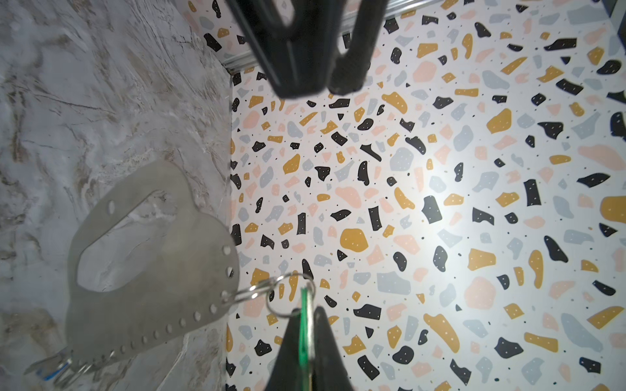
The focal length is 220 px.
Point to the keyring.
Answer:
(288, 296)

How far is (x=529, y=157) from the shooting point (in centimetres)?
47.4

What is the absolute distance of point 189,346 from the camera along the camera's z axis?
42.3 centimetres

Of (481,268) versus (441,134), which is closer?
(481,268)

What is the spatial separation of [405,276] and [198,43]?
752 mm

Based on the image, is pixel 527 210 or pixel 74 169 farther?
pixel 527 210

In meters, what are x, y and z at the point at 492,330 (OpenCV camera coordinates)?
(0.358, 0.249, 0.425)

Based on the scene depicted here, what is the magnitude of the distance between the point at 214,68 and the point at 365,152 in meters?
0.49

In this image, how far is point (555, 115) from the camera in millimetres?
477

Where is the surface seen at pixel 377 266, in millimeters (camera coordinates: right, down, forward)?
(160, 157, 503)

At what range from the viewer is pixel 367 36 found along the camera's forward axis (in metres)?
0.09

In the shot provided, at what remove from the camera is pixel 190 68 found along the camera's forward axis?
540 mm

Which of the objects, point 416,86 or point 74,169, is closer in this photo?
point 74,169

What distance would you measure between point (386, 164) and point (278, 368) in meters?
0.54

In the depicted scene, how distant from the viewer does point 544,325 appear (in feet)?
1.34

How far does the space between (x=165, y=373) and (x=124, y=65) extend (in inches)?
19.64

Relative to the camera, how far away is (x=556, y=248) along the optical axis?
429mm

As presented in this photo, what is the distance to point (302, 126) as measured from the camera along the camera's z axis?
64.1 centimetres
